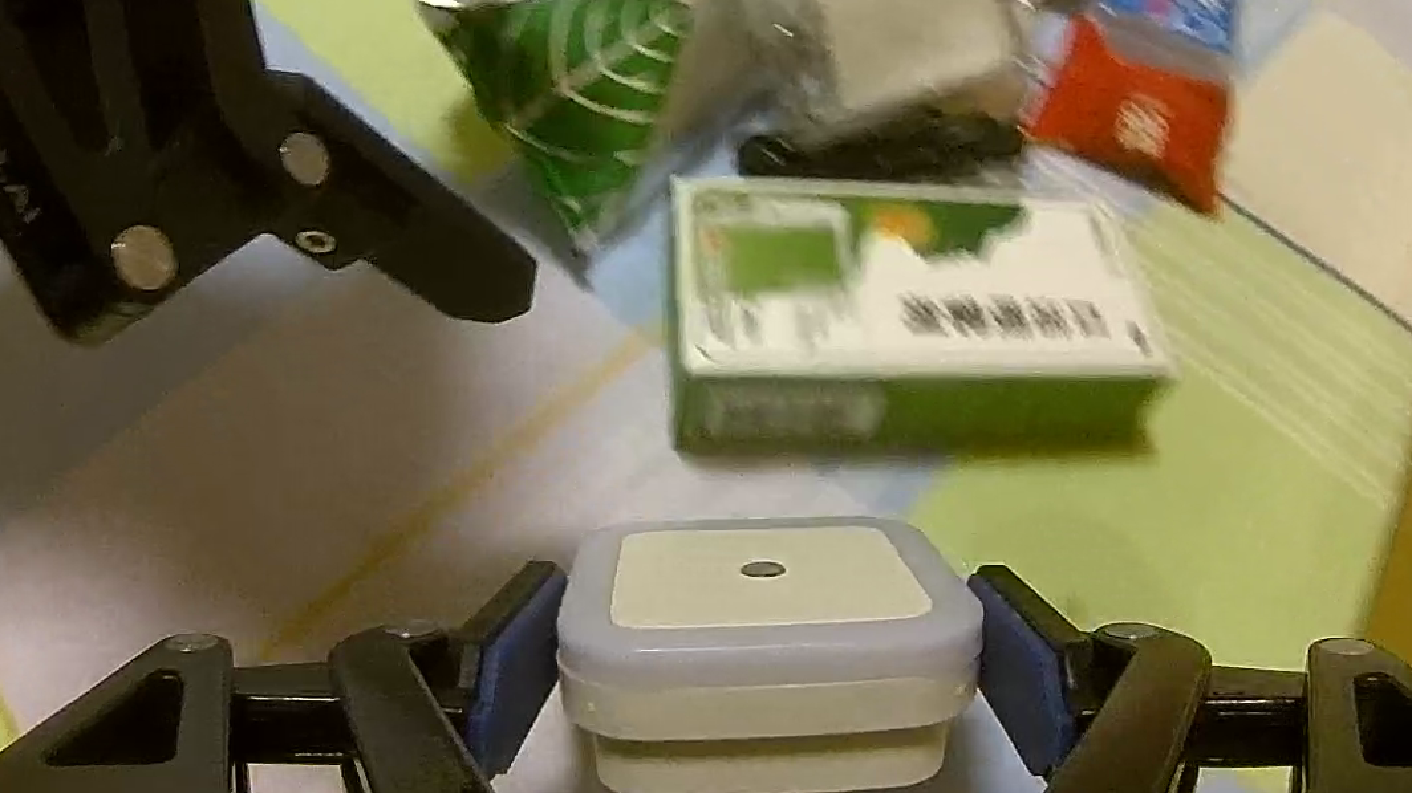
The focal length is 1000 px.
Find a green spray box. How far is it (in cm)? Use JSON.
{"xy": [911, 313], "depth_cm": 20.9}
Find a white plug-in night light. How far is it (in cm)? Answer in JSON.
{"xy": [765, 658], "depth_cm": 10.8}
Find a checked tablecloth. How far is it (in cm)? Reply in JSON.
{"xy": [240, 492], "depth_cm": 19.3}
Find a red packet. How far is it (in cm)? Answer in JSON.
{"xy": [1136, 114], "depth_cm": 28.1}
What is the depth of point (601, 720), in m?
0.110
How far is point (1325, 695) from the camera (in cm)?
7.6
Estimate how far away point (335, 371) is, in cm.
21.4
